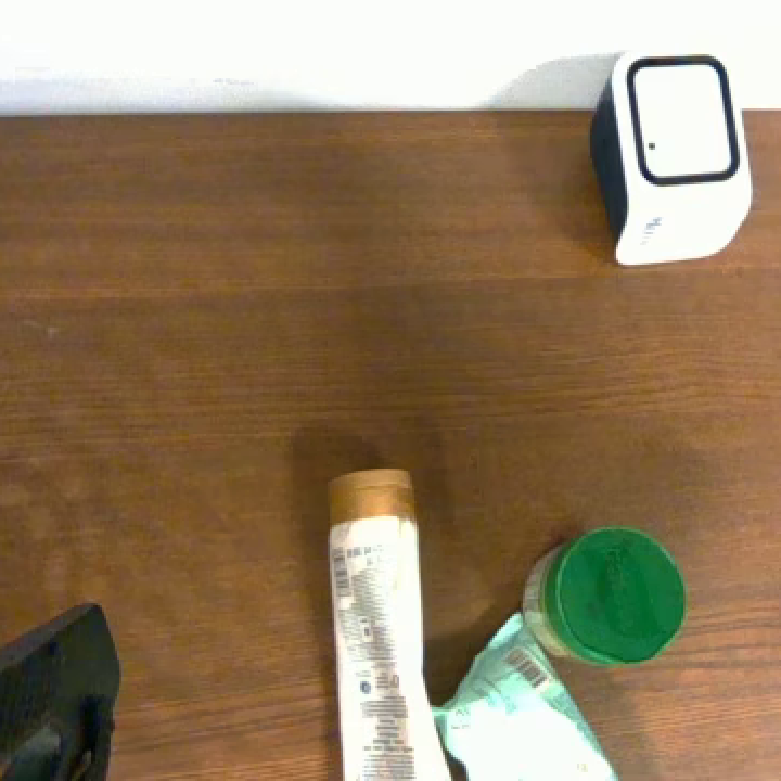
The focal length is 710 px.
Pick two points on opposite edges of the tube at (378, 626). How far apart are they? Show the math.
Real size ≈ 4.7 cm
Edges: (334, 629), (420, 624)
Apparent size = √((420 - 334)² + (629 - 624)²) = 86 px
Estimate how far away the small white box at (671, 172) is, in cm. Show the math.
Real size ≈ 13.8 cm
Edges: (654, 55), (685, 259)
Apparent size = √((685 - 654)² + (259 - 55)²) = 206 px
Depth = focal length × real size / apparent size = 710 × 13.8 / 206 = 47.6 cm
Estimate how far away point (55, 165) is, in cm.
48.2
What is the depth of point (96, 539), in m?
0.402
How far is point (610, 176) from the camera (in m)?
0.491
